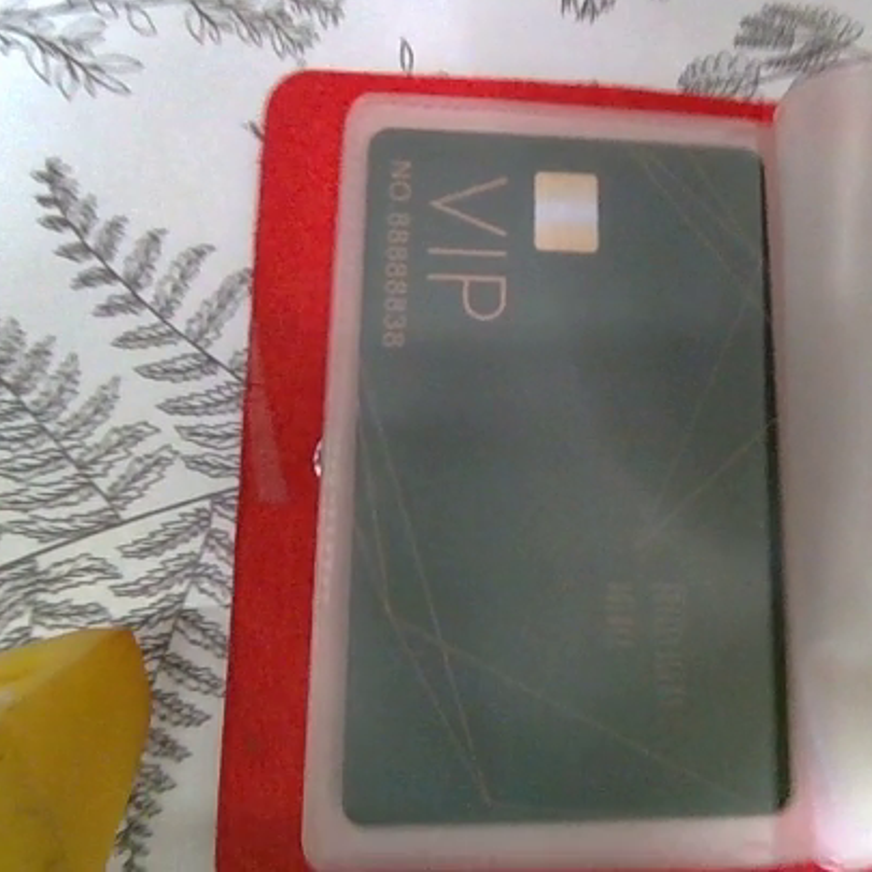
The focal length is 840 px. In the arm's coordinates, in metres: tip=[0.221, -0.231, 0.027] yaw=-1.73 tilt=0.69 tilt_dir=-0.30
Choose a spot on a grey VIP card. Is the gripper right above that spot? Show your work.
Grey VIP card: at (565, 608)
Where the gripper would land: (526, 656)
Offset right in the image ≈ 0.004 m
Offset up in the image ≈ 0.006 m
Image right, in the arm's axes = (cos(yaw), sin(yaw)) = (cos(-1.73), sin(-1.73)) = (-0.159, -0.987)
Image up, in the arm's axes = (-sin(yaw), cos(yaw)) = (0.987, -0.159)
Move = offset right × image right + offset up × image up = 0.004 × (-0.159, -0.987) + 0.006 × (0.987, -0.159) = (0.005, -0.005) m
New position = tip + move = (0.221, -0.231) + (0.005, -0.005) = (0.226, -0.236) m
Distance to move = √(0.005² + (-0.005)²) = 0.007 m
Lined up (within 0.02 m)? 0.007 < 0.02, so yes
